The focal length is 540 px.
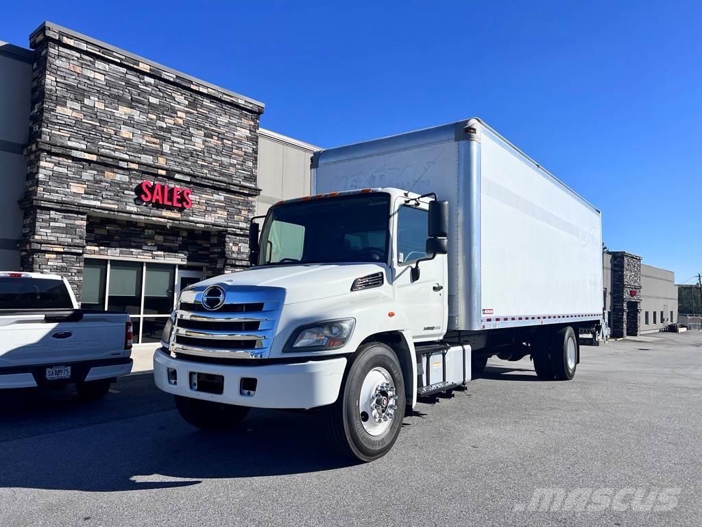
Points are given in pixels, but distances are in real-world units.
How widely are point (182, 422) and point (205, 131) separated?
34.4 feet

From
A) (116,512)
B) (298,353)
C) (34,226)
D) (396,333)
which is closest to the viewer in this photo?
(116,512)

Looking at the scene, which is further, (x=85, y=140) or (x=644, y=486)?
(x=85, y=140)

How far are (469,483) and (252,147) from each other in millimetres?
13782

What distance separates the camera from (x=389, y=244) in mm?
5898

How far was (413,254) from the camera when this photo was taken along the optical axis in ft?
20.3

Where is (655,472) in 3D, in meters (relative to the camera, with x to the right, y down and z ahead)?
(2.82, 1.93, 5.03)

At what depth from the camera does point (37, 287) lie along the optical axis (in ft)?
26.6

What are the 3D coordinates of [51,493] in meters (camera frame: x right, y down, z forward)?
(-2.42, 1.85, 4.39)

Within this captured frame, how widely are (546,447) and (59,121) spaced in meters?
12.1

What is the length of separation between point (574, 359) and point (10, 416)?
10080 millimetres

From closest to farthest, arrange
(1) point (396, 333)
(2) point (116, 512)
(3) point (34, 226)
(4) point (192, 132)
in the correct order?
(2) point (116, 512) < (1) point (396, 333) < (3) point (34, 226) < (4) point (192, 132)

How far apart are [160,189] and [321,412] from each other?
1084cm

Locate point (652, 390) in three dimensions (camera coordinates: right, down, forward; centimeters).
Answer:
(578, 243, 1039)

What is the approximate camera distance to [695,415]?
25.8ft

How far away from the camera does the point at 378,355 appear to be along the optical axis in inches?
208

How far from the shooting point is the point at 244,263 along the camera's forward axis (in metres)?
16.4

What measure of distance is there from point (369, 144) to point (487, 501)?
519 centimetres

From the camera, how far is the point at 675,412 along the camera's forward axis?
26.6 ft

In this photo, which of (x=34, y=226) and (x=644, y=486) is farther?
(x=34, y=226)

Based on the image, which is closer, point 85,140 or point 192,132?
point 85,140

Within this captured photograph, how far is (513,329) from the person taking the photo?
9680 millimetres

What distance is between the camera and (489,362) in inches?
603
